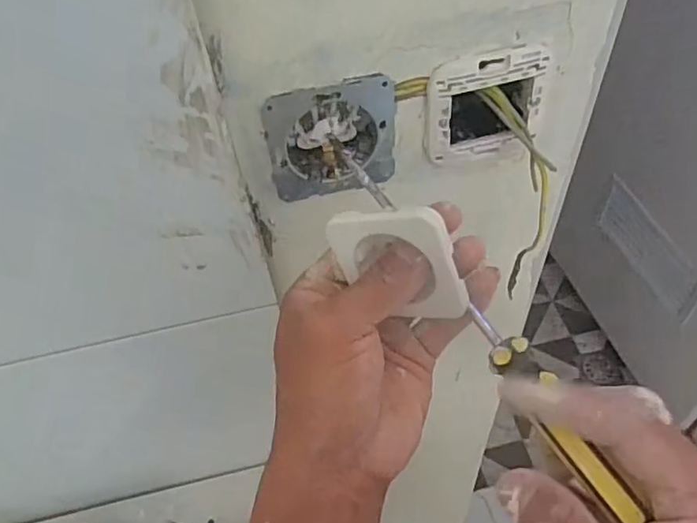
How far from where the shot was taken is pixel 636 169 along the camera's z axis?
1.358 metres

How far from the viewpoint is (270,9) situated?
27.4cm

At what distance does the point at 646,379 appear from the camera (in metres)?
1.591

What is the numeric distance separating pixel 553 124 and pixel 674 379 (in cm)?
135.2

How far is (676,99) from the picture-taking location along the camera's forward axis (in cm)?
121.9

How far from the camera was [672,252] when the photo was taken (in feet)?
4.375

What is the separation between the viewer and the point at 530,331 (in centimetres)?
176.2

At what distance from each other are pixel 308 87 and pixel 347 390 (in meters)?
0.153

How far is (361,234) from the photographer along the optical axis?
0.877 feet

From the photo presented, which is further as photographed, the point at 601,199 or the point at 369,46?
the point at 601,199

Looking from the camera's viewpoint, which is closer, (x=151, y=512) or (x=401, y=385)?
(x=401, y=385)

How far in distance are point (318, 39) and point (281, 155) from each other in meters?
0.068

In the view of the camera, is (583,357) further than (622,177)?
Yes

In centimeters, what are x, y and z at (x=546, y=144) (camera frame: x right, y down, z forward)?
(12.2, -7.2, 37.4)

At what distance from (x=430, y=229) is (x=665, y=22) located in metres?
1.186

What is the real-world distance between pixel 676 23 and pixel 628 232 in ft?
1.548

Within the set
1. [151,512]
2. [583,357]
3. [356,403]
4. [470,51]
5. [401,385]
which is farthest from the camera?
[583,357]

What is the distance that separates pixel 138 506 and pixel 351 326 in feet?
1.457

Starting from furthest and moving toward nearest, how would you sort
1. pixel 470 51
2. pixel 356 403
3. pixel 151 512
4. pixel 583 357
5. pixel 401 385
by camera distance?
pixel 583 357
pixel 151 512
pixel 470 51
pixel 401 385
pixel 356 403

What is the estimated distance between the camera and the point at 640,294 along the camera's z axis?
1.486 meters

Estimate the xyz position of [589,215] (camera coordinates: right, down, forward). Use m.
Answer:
(0.604, -0.114, 1.521)

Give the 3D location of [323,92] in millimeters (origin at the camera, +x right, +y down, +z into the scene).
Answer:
(-13, -86, 312)

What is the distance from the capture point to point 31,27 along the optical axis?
1.114 meters
